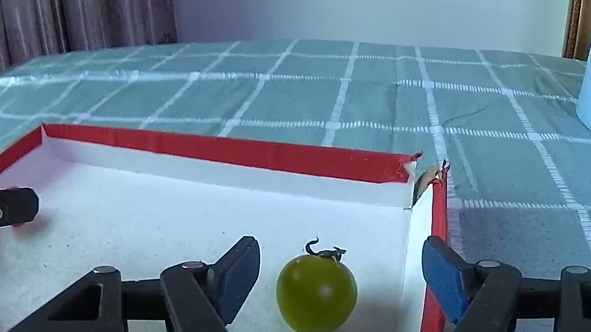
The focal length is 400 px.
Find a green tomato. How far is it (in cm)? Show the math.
Position in the image: (317, 291)
Edge pixels: (277, 302), (353, 275)
Apparent size = √((353 - 277)² + (302 - 275)²) = 81 px
Physical size ≈ 2.9 cm
Distance = focal length × physical size / apparent size = 400 × 2.9 / 81 = 14.3 cm
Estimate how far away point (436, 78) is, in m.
0.45
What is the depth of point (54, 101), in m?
0.41
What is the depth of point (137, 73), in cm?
47.3
